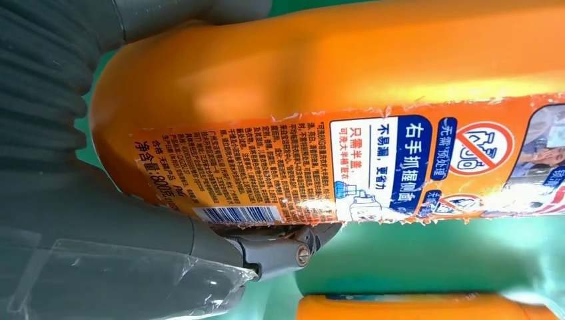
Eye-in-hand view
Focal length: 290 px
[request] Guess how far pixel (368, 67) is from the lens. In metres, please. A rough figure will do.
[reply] Approximately 0.07 m.
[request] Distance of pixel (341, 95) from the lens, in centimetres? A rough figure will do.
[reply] Somewhere near 8 cm.
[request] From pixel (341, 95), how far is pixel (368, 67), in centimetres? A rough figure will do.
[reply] My estimate is 1 cm.
